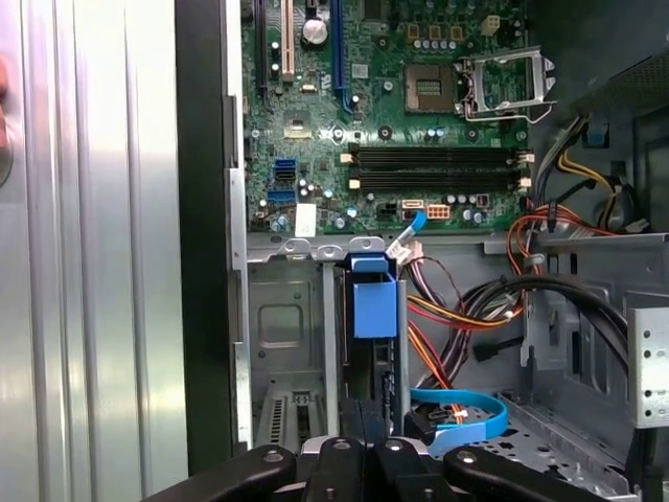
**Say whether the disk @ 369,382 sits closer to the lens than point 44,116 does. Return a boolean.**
True

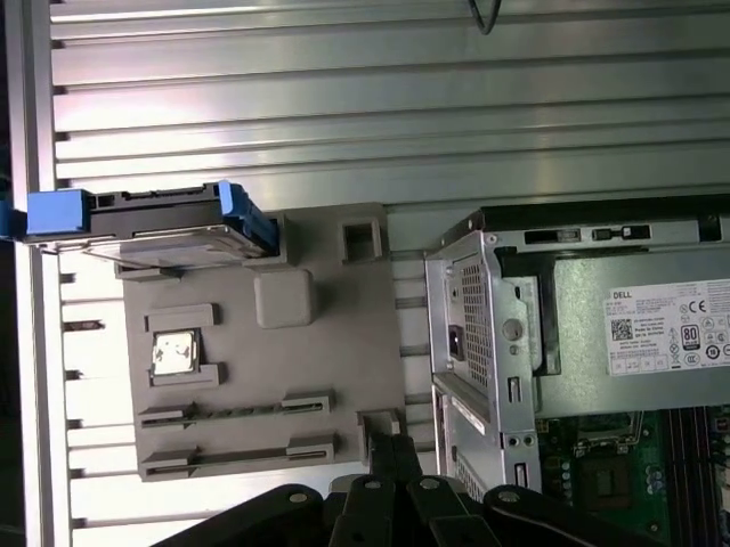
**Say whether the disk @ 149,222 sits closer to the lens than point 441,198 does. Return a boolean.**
True

